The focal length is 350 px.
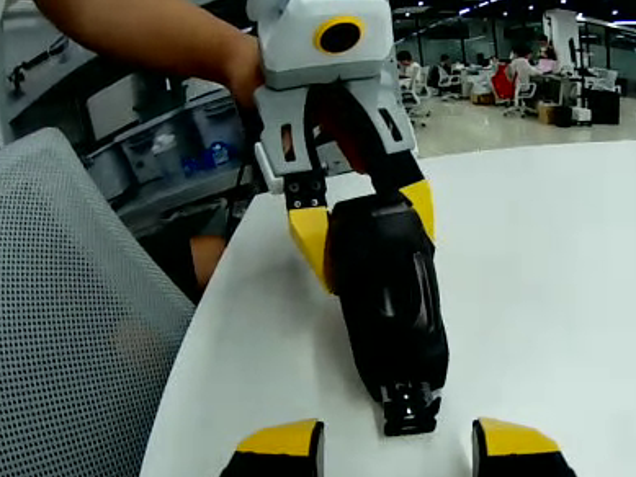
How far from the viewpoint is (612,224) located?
23.2cm

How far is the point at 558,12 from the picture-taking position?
3689 millimetres

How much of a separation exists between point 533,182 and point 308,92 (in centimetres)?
29.8

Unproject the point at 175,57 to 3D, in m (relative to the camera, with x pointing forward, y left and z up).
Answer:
(0.270, 0.140, 0.164)

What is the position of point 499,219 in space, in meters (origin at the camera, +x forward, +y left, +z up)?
(0.290, -0.167, 0.019)

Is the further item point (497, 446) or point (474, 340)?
point (474, 340)

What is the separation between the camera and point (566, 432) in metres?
0.105

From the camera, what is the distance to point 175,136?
44.52 inches

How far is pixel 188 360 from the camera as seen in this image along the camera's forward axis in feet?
0.733

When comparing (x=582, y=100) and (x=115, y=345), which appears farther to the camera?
(x=582, y=100)

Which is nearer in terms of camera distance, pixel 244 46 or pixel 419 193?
pixel 419 193

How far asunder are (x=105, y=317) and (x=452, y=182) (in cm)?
39.0

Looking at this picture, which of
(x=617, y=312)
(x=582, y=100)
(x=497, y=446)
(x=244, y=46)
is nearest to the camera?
(x=497, y=446)

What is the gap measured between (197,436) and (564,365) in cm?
20.5

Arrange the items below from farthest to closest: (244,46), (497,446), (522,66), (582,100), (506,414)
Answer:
(522,66)
(582,100)
(244,46)
(506,414)
(497,446)

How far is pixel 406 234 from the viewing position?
14.6 cm

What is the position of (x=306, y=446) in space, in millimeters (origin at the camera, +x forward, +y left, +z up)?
(87, 6, -59)

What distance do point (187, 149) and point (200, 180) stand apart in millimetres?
229

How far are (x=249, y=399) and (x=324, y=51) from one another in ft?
0.651

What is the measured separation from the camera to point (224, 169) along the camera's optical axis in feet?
3.552

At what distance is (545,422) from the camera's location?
0.377 ft

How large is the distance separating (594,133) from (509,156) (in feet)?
12.228

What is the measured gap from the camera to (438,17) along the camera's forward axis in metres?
4.946
